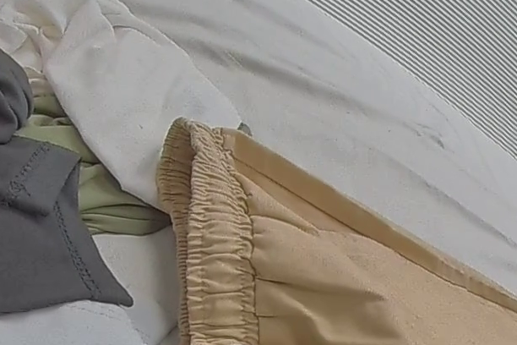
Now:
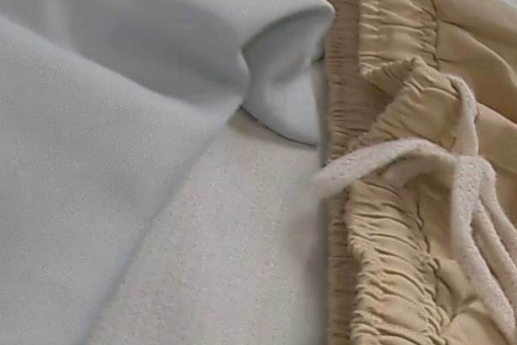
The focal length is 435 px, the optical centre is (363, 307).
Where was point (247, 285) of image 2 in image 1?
out of view
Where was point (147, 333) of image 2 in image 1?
out of view
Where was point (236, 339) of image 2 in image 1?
out of view
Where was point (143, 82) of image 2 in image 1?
out of view
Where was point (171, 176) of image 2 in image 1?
out of view
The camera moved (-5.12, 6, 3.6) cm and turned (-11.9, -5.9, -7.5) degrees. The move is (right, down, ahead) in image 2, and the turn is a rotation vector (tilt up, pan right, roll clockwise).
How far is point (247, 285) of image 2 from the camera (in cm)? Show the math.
In image 1: out of view, so can't triangulate
Estimated depth ≈ 10.8 cm
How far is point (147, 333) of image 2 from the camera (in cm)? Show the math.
In image 1: out of view, so can't triangulate
Estimated depth ≈ 8.9 cm
